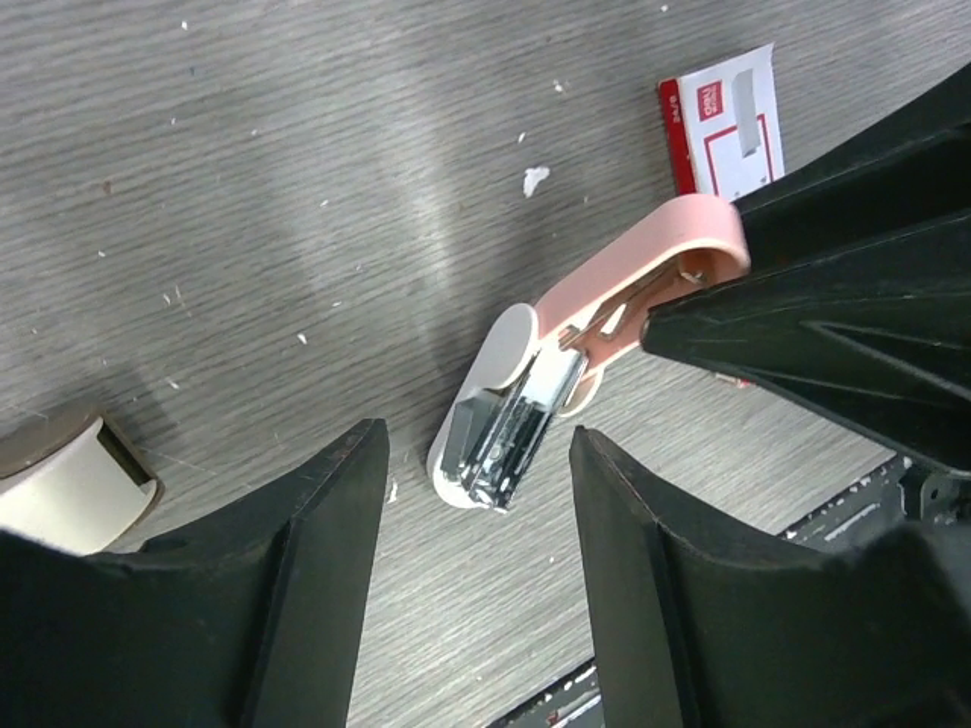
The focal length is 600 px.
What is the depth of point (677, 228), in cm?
13.0
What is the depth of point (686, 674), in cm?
6.6
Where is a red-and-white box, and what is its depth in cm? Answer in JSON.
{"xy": [719, 106], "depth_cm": 18.7}
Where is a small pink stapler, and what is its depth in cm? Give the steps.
Pixel: (540, 363)
Endpoints: (433, 480), (720, 199)
Apparent size = √((720 − 433)² + (480 − 199)²) = 402 px
Physical size ≈ 11.1 cm
Distance = focal length × physical size ÷ apparent size = 600 × 11.1 ÷ 402 = 16.6 cm
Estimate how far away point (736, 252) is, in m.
0.126
